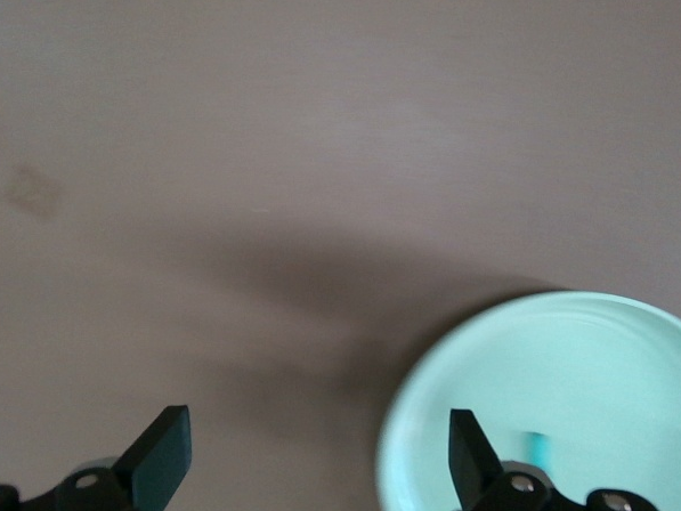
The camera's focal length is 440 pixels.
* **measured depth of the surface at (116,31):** 23.8 cm.
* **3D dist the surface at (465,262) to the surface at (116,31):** 22.6 cm.
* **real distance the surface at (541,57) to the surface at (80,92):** 24.8 cm.
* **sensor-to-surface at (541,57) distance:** 22.8 cm.
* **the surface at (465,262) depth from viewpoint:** 24.4 cm.
